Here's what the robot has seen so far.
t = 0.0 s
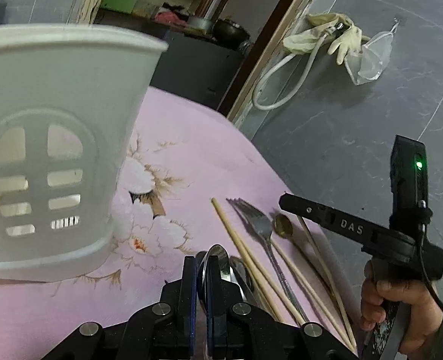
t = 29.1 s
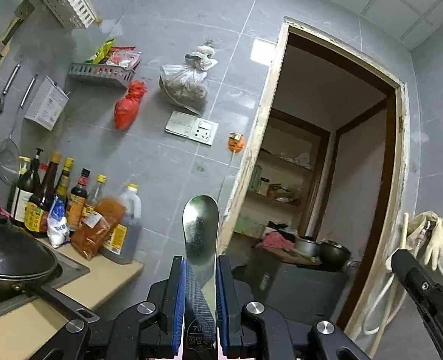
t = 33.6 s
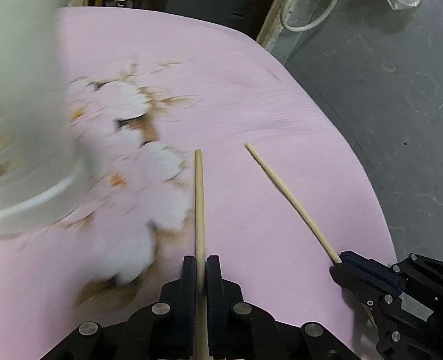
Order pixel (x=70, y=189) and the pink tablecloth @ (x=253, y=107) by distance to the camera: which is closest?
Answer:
Pixel (x=70, y=189) is the nearer one.
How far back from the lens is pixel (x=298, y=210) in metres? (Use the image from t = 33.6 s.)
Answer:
Estimated at 0.169 meters.
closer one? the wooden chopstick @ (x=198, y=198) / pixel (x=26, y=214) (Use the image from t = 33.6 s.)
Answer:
Going with pixel (x=26, y=214).
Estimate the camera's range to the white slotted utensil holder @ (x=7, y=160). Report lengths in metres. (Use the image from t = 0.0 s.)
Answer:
Depth: 0.054 meters.
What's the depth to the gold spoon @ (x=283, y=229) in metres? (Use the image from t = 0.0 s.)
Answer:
The depth is 0.255 meters.
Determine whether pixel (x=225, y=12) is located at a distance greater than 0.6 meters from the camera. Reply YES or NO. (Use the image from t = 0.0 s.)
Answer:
YES.
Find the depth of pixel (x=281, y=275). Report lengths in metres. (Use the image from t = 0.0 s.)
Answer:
That's 0.197 meters.
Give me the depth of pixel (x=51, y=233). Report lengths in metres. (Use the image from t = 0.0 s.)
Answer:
Its depth is about 0.087 meters.
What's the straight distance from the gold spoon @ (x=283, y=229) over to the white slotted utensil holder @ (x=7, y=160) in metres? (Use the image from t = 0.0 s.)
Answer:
Looks like 0.256 meters.
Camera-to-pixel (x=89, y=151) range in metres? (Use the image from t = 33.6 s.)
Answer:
I'd say 0.138 meters.
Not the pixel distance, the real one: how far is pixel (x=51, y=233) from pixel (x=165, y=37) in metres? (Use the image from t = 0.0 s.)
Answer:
Best guess: 1.121 meters.
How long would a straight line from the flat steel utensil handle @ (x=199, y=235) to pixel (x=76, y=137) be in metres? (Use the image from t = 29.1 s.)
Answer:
They're about 0.866 meters apart.
